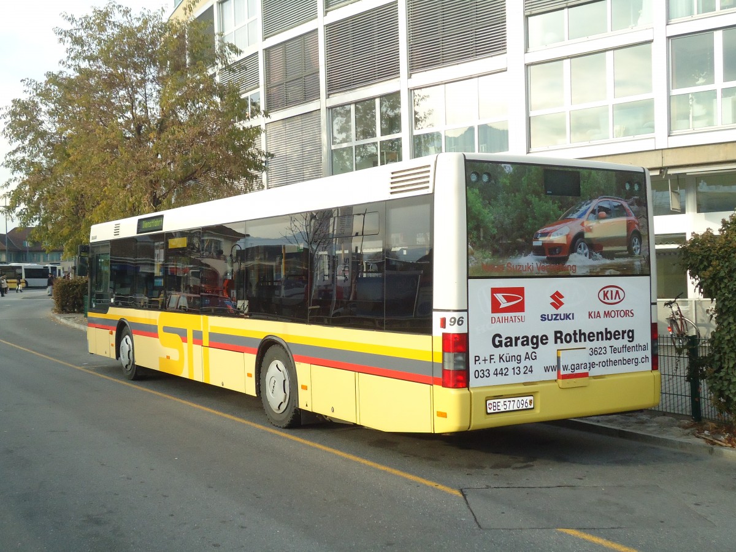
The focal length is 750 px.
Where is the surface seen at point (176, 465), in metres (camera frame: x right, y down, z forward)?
(-1.80, 1.77, 7.02)

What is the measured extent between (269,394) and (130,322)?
16.7 feet

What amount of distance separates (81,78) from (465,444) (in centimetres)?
1807

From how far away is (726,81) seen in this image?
1571 centimetres

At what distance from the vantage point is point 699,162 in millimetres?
15883

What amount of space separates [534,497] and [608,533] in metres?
0.95

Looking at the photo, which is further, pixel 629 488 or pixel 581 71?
pixel 581 71

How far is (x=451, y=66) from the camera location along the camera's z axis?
19.9m

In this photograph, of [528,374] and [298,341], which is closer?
[528,374]

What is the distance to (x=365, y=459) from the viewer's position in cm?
730

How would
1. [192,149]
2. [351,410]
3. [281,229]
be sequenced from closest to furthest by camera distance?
[351,410] < [281,229] < [192,149]

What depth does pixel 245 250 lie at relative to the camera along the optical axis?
31.7 feet

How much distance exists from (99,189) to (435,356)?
18.0 m

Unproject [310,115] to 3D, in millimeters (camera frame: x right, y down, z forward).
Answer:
(-1918, -5306, 24781)

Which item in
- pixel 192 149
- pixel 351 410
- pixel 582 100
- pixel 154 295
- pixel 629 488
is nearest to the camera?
pixel 629 488

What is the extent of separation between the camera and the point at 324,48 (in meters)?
23.7

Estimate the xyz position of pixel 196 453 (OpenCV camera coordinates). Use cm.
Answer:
(-172, 178, 752)

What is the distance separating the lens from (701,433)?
7855 millimetres

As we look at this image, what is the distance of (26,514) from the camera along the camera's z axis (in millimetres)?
5570

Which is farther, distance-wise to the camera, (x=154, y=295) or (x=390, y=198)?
(x=154, y=295)

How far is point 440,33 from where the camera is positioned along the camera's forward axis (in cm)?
2011

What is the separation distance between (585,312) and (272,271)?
380 centimetres

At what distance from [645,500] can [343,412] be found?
3.05 meters
